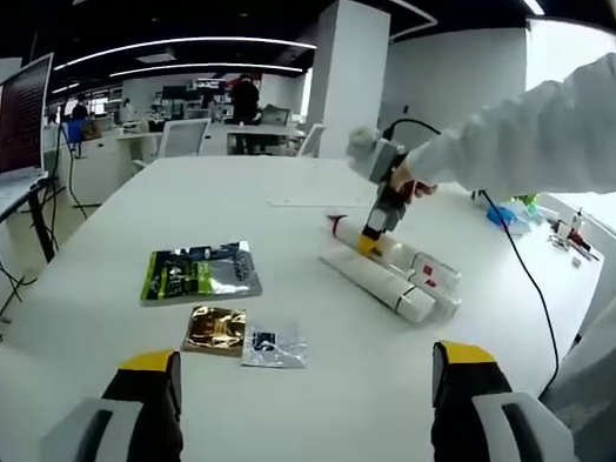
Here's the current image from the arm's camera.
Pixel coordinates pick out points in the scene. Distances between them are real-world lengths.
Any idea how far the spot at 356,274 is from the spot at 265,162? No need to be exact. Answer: 735 mm
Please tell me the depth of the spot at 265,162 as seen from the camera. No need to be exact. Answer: 955 mm
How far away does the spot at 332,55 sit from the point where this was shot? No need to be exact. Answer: 2432 mm
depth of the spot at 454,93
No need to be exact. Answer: 2330 mm
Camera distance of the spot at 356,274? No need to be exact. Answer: 346 mm
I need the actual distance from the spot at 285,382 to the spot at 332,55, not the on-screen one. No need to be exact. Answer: 3172 mm
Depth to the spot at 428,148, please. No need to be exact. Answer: 285 mm
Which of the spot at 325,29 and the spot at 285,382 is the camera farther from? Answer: the spot at 325,29
